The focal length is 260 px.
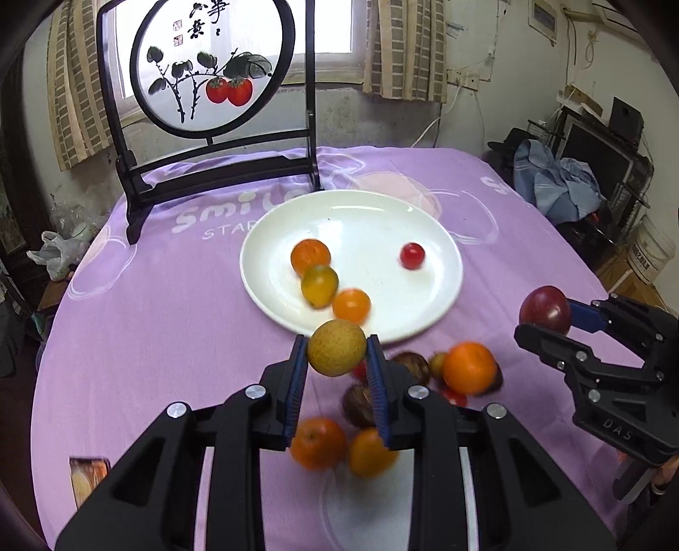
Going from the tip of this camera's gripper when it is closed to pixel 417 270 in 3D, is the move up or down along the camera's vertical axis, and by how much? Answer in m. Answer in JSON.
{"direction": "up", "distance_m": 0.045}

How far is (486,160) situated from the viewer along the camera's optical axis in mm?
1123

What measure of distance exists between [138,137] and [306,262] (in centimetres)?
107.1

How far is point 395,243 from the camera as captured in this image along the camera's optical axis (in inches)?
13.28

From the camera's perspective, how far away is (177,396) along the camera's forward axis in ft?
0.646

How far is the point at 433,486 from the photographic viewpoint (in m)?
0.040

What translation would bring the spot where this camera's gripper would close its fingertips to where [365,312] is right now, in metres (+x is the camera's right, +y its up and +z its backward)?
(0.028, 0.004, -0.106)

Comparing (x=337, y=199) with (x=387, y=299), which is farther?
(x=337, y=199)

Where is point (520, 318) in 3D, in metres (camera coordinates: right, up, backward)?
(0.117, -0.025, -0.133)

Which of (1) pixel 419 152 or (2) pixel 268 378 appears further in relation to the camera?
(1) pixel 419 152

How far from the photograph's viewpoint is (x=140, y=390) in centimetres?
19.4

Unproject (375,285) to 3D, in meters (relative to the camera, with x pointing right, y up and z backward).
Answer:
(0.045, -0.007, -0.289)

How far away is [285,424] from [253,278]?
0.215 meters

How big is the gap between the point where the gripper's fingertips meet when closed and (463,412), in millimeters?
75

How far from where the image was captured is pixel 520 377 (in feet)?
0.689

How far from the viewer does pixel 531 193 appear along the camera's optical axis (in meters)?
0.799

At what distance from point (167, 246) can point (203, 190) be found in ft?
0.434

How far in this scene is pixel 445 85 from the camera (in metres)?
0.716

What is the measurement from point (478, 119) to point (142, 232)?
1.395m

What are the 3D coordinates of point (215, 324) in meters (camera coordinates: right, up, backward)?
(-0.127, -0.048, -0.254)

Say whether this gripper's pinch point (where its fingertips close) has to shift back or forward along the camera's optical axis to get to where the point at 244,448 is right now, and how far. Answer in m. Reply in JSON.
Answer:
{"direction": "back", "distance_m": 0.079}

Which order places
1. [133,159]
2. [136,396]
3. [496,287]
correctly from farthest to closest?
[133,159], [496,287], [136,396]

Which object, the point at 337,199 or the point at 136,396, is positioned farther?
the point at 337,199

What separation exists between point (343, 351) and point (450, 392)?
138 millimetres

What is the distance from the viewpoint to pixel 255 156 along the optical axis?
1.741ft

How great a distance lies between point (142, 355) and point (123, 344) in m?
0.038

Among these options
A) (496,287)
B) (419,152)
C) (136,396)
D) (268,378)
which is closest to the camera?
(268,378)
